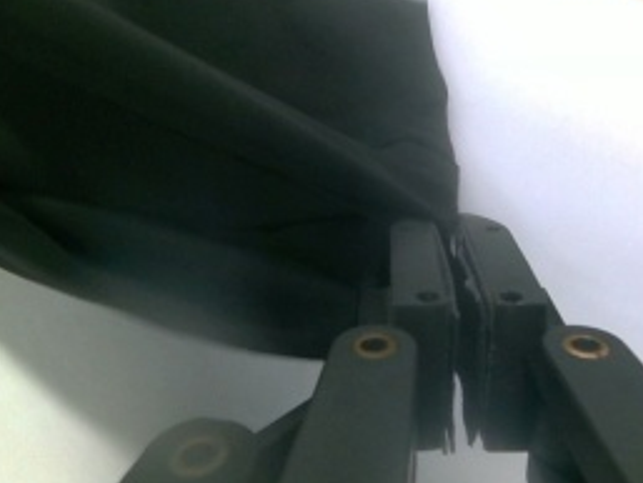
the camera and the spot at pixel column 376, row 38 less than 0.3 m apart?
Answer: yes
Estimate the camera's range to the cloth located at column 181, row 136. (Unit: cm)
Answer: 18.3 cm
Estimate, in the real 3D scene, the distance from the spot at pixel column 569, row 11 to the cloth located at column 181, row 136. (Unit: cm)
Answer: 23.5 cm
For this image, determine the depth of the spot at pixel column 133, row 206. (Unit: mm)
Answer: 185 mm
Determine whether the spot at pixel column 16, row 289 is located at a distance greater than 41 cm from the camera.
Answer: no
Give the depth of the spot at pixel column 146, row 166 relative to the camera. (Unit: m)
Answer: 0.185 m
